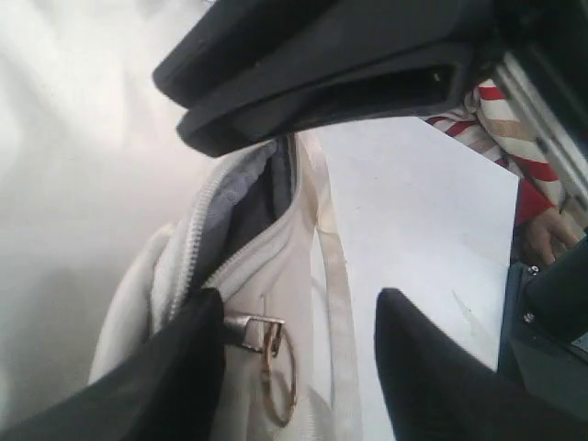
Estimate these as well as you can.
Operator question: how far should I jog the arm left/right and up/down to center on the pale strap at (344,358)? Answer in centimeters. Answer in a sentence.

Correction is 3.7 centimetres right and 16.0 centimetres down.

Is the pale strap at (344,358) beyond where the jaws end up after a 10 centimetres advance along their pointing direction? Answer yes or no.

yes

